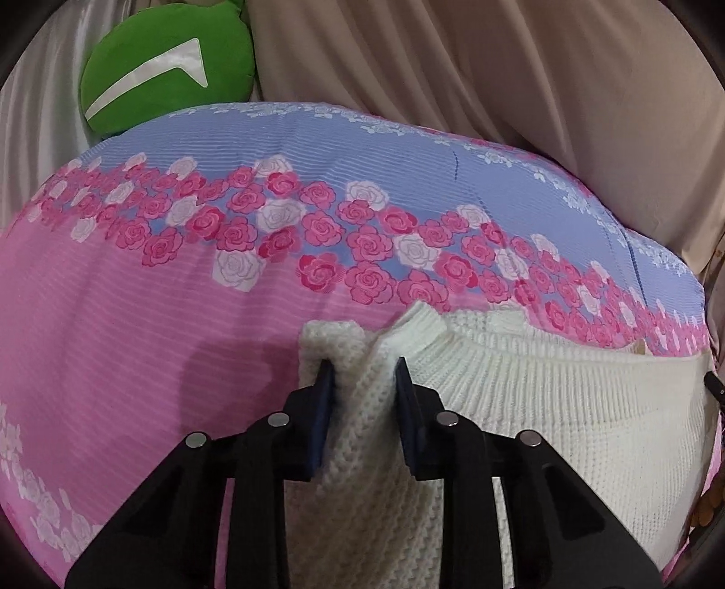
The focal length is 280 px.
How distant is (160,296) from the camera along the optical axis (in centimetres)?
14.9

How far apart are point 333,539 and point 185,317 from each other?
142 mm

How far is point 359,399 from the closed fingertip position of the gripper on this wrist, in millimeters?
23

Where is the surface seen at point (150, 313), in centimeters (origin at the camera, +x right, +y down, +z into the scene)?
(-13.2, 0.9, 14.2)

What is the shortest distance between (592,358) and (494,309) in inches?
4.34

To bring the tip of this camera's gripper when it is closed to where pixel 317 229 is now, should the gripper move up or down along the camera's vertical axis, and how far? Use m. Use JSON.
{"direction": "up", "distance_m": 0.087}

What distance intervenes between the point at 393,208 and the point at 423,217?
28 mm

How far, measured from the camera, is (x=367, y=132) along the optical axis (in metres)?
0.290

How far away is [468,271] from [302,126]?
0.794 ft

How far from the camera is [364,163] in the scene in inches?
10.11

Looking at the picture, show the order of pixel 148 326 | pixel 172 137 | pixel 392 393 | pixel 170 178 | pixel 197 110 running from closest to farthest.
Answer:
pixel 392 393 → pixel 148 326 → pixel 170 178 → pixel 172 137 → pixel 197 110

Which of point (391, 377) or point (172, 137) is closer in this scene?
point (391, 377)

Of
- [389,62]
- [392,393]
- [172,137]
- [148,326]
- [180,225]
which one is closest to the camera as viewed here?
[392,393]

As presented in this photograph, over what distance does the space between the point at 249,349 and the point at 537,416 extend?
0.176 meters

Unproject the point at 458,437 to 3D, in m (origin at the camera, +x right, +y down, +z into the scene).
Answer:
(0.028, 0.040, 0.071)

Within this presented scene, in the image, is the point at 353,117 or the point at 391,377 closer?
the point at 391,377

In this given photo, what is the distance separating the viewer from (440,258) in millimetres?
212

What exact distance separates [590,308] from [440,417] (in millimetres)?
255

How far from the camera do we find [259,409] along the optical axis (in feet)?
0.413

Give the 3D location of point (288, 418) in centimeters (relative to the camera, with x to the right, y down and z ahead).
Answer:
(-2.2, 3.6, 7.9)

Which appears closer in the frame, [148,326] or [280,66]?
[148,326]

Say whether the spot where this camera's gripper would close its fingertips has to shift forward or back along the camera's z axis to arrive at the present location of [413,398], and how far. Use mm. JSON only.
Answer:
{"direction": "back", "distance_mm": 37}

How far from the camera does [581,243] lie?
0.918 feet

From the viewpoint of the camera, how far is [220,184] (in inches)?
8.40

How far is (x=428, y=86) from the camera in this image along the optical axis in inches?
15.13

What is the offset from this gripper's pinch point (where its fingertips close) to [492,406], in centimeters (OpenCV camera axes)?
(7.4, 2.5, 0.8)

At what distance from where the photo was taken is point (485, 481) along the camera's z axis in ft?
0.178
